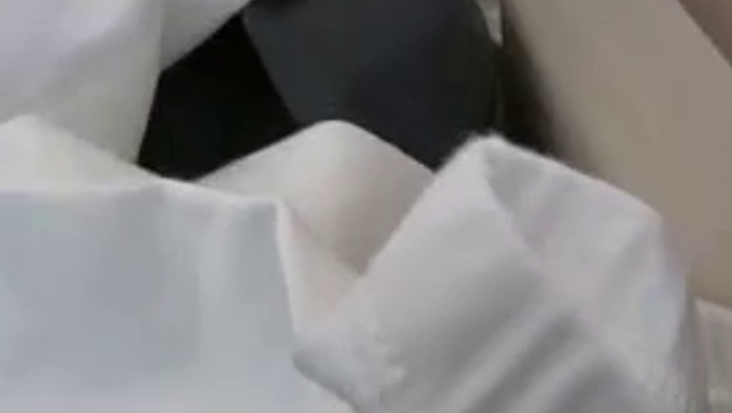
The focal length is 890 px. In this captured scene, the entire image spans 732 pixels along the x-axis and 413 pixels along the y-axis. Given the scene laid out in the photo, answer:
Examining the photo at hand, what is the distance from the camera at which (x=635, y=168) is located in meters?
0.141

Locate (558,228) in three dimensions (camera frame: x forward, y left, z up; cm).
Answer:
(10.1, -2.3, -0.3)

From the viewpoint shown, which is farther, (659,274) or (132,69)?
(132,69)

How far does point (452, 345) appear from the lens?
0.089 metres

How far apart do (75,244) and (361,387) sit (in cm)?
7.9

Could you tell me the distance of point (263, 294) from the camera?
0.146 metres

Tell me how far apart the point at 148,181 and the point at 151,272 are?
0.015 meters

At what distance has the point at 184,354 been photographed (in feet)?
0.505

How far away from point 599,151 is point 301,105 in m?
0.062

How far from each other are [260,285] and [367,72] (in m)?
0.063

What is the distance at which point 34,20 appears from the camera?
0.181 m

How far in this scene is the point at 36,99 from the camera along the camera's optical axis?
0.181 meters

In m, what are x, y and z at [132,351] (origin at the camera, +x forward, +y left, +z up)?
(0.156, 0.039, -0.025)

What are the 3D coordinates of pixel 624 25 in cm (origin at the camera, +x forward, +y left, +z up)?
(12.3, -3.7, 2.6)

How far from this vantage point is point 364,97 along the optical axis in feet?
0.624

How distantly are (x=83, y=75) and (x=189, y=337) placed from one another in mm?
58

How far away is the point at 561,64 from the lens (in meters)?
0.162

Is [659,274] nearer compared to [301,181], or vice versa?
[659,274]

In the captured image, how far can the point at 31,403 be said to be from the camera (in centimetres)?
16.1
